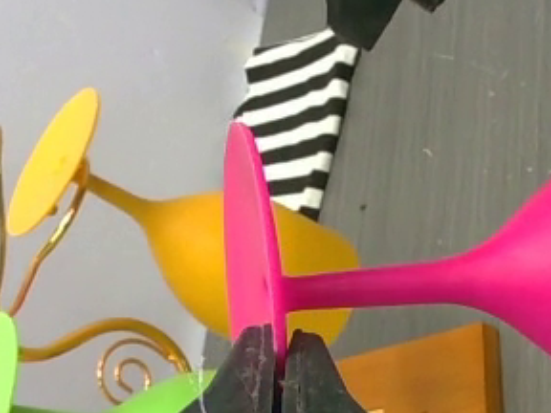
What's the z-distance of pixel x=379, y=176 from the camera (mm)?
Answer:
683 mm
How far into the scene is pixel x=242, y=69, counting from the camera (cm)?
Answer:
98.2 cm
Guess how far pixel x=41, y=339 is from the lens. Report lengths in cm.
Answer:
75.0 cm
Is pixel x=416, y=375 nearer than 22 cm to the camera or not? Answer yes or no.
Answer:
no
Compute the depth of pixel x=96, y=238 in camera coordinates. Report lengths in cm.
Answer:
81.1 cm
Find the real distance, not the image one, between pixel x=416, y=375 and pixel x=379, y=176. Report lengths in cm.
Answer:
21.0 cm
